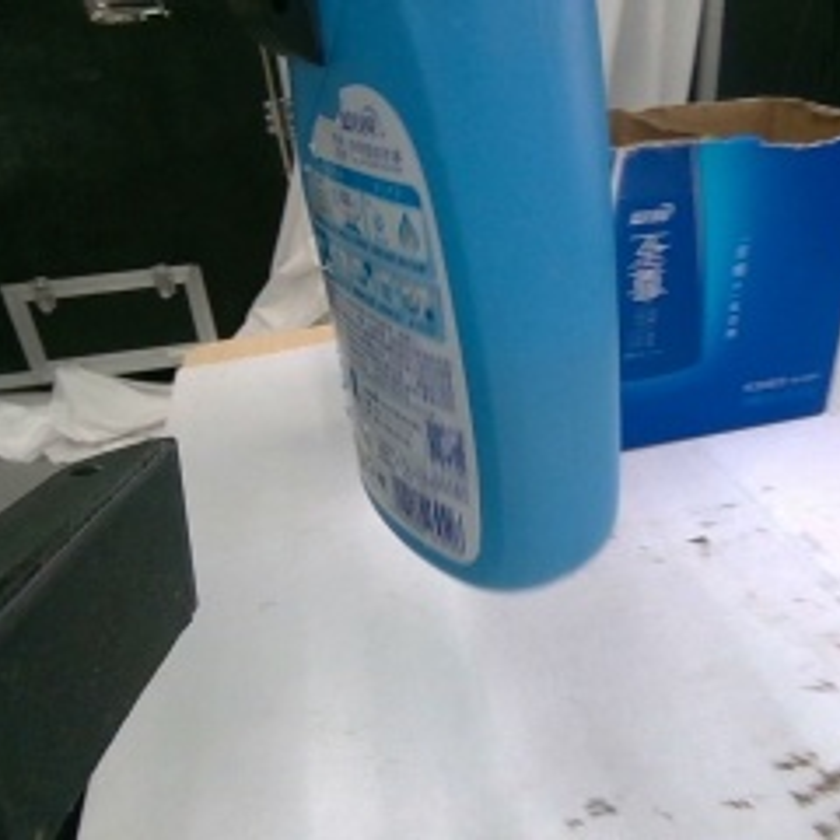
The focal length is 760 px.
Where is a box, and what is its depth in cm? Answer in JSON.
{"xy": [743, 173], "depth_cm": 35.8}
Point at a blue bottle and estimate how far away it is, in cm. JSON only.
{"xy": [446, 89], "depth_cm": 12.1}
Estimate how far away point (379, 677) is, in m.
0.29
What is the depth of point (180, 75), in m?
1.68
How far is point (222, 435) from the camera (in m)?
0.46
